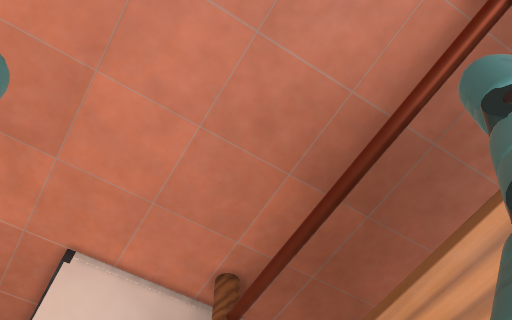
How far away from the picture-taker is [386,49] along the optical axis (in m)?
1.05

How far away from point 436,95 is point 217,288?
0.89m

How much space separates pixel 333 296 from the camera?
1471mm

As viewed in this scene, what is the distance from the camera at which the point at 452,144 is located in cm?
118.9

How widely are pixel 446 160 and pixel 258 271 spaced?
27.36 inches

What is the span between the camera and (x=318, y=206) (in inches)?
41.58

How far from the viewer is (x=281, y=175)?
1224mm

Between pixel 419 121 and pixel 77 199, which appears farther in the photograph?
pixel 77 199

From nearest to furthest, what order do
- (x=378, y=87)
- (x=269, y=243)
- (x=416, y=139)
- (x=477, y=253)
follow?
(x=477, y=253) < (x=378, y=87) < (x=416, y=139) < (x=269, y=243)

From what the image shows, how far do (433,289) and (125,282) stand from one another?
3.809 ft

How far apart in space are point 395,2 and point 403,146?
1.314ft

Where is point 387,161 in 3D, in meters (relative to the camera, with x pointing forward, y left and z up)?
(1.210, -0.385, -0.004)

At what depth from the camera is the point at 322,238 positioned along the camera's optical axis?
4.406 ft

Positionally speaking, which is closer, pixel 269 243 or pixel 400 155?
pixel 400 155

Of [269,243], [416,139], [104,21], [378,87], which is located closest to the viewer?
[104,21]

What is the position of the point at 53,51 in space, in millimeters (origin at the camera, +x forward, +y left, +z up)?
(1033, 506, 271)

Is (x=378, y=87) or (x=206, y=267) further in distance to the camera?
(x=206, y=267)

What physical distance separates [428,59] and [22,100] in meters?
1.07

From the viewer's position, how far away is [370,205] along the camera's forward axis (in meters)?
1.28

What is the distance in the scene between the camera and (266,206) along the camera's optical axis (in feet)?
4.19

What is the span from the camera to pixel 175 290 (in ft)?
4.72

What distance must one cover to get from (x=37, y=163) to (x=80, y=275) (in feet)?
1.22

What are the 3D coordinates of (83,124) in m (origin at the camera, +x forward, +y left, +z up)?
(1.129, 0.472, 0.097)
